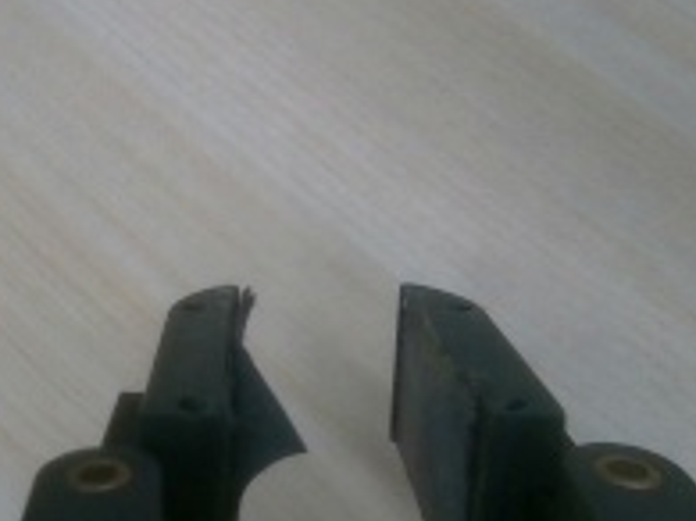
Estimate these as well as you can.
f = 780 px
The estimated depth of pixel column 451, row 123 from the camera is 18.9 centimetres.
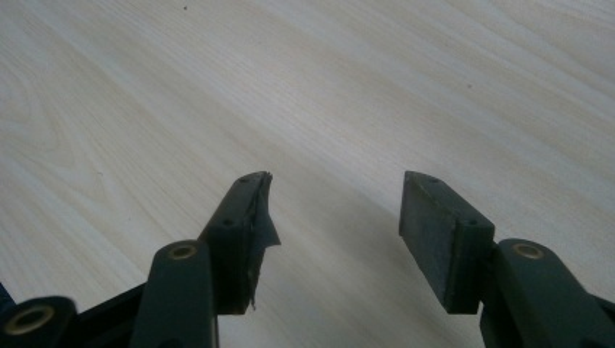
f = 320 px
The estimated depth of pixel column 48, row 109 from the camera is 22.9 centimetres.
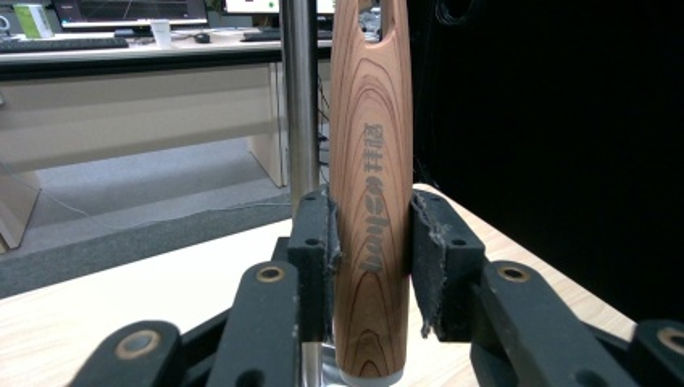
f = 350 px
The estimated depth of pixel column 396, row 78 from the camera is 9.5 centimetres.
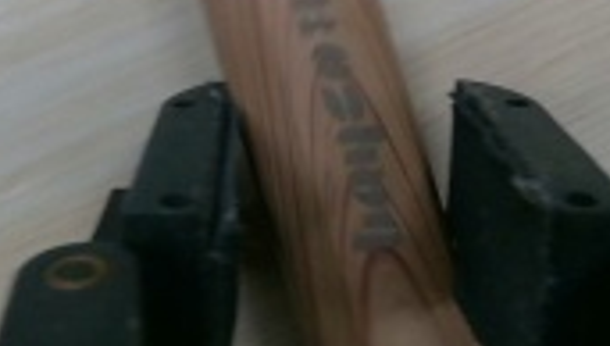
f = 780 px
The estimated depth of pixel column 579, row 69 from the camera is 14.2 centimetres.
